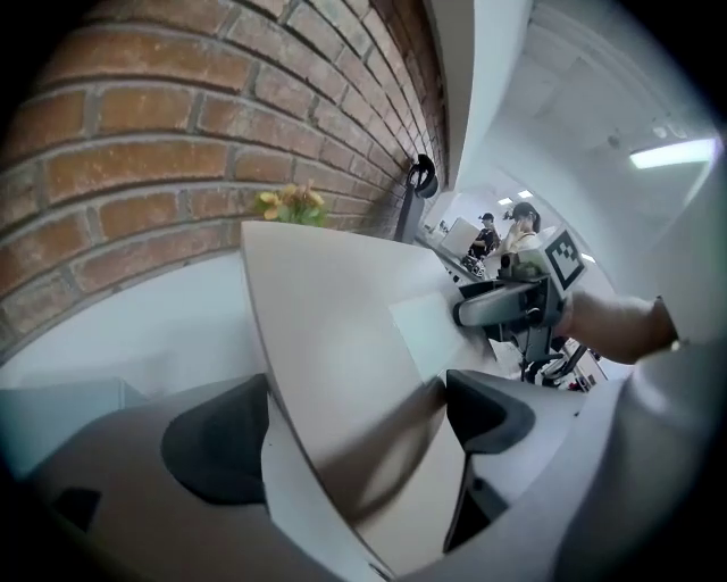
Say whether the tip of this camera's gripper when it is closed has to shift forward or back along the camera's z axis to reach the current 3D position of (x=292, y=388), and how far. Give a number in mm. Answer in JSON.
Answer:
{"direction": "back", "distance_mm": 54}

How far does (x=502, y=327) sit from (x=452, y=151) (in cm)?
133.5

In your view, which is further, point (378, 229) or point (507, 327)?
point (378, 229)

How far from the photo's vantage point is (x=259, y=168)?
217mm

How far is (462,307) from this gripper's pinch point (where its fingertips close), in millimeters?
102

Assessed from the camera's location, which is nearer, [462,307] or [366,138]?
[462,307]

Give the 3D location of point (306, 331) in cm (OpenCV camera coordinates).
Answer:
(-2.2, 1.6, 6.9)

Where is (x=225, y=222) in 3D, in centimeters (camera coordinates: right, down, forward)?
(-21.6, -11.4, 22.6)

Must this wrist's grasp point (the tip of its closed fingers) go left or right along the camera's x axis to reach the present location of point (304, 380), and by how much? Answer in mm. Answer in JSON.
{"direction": "left", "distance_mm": 28}

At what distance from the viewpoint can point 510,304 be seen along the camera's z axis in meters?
0.13

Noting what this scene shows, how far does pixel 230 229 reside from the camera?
0.24 m

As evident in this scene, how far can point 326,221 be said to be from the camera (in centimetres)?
47.1

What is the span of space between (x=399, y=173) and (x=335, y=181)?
42.6 cm

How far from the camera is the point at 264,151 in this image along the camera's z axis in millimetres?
203

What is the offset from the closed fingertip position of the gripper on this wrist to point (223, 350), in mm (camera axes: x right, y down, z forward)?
(-161, 13, 49)

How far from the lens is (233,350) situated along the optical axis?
16.4cm

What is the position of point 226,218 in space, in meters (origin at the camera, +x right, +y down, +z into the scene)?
(-0.214, -0.119, 0.224)

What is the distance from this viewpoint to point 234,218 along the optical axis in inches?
9.34

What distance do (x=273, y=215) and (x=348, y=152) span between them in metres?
0.28

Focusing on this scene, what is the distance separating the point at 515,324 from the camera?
6.87 inches

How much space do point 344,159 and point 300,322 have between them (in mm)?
445

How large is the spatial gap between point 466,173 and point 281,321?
2.88 metres

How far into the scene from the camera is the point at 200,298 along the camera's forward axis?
0.18 metres

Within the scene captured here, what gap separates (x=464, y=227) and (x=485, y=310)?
1657 mm

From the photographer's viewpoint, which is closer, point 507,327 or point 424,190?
point 507,327

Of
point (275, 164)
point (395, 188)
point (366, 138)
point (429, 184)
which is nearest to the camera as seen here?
point (275, 164)

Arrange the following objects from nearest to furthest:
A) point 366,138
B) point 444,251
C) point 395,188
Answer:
point 366,138, point 395,188, point 444,251
